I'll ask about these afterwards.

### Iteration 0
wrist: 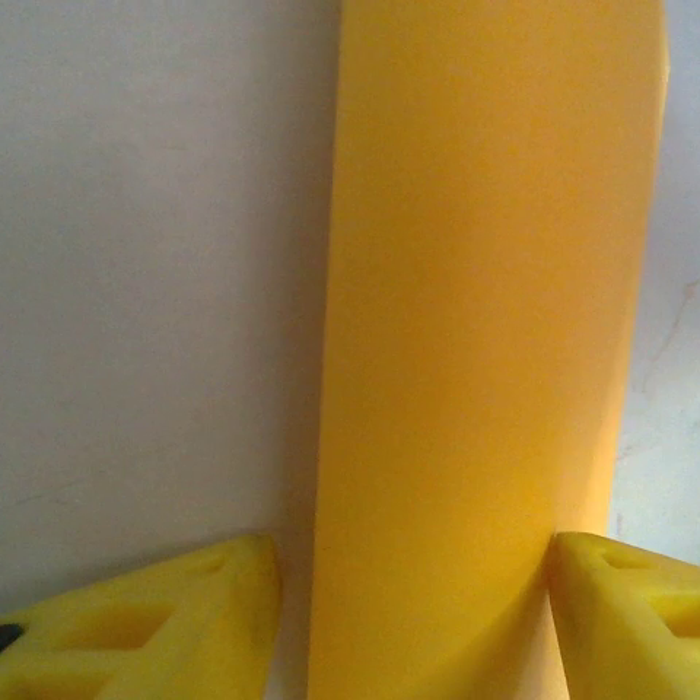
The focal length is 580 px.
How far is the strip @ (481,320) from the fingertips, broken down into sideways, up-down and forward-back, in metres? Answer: 0.011 meters to the right, 0.037 meters up, 0.015 meters forward

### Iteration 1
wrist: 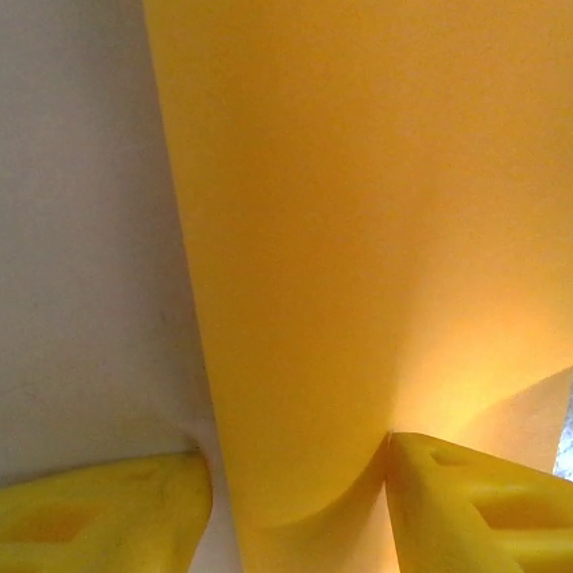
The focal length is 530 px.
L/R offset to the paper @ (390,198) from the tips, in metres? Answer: 0.017 meters to the right
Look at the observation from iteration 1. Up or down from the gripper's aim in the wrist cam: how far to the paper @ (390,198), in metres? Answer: 0.046 meters up

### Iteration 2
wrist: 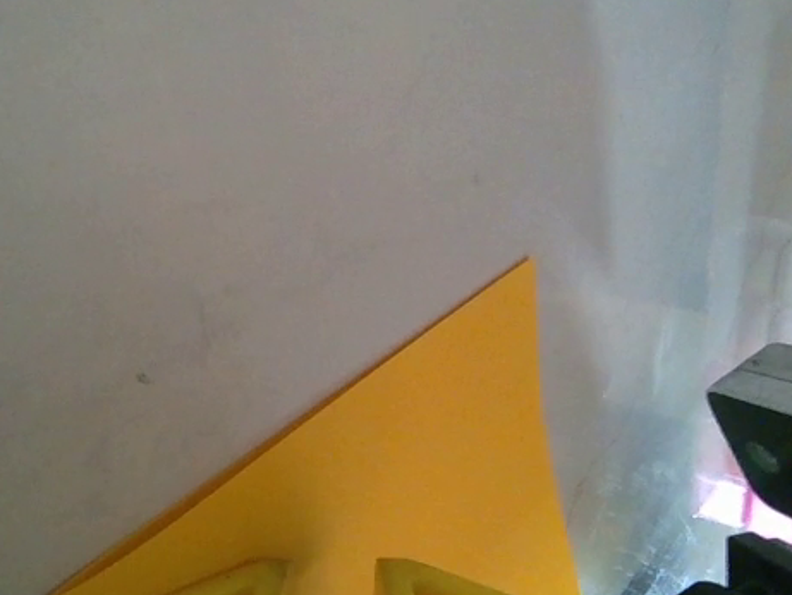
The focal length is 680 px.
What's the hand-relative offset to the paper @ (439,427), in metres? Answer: 0.018 meters to the right, 0.009 meters up, 0.028 meters forward

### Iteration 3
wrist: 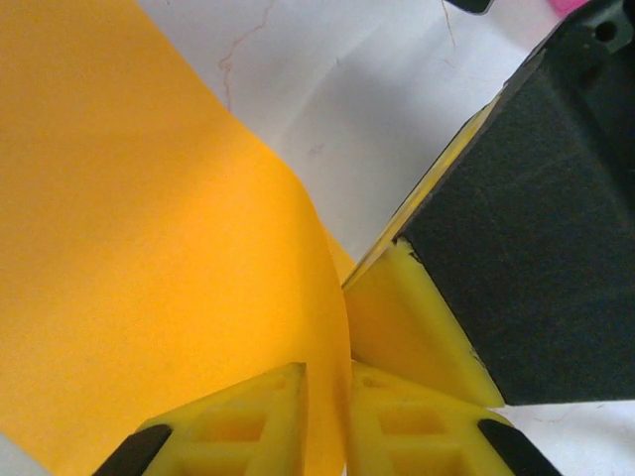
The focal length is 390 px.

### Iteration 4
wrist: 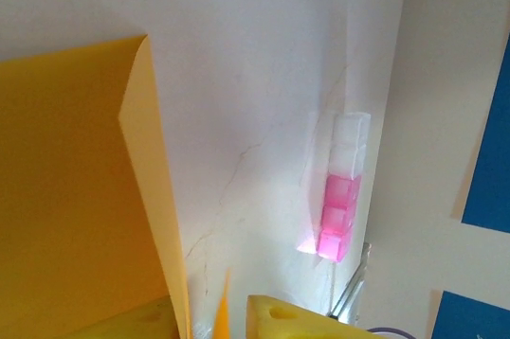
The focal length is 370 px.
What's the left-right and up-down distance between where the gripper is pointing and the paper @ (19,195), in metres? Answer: 0.053 meters to the left, 0.023 meters up

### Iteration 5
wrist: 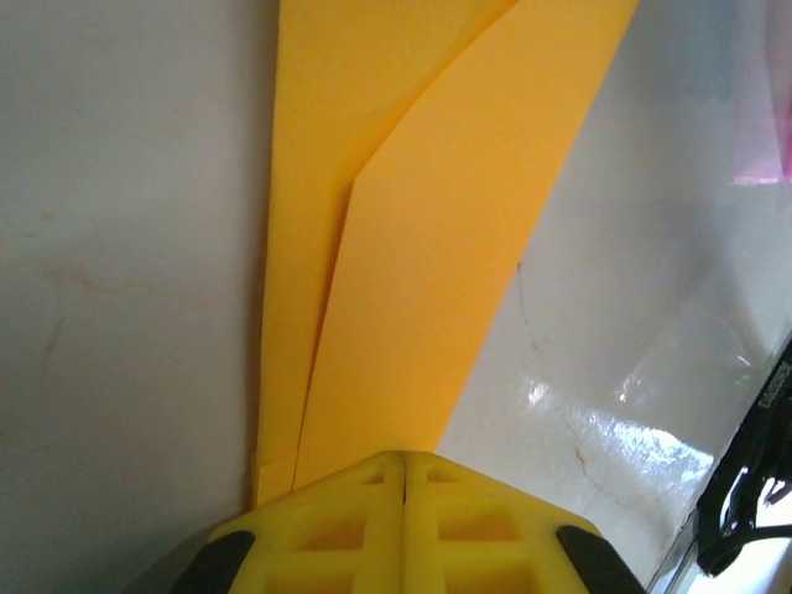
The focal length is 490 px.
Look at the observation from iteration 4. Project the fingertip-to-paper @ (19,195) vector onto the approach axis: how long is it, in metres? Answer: 0.019 meters
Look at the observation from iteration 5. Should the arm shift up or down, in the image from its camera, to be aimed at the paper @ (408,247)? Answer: up
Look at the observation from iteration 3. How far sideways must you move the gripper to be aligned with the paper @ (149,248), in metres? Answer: 0.049 meters to the left
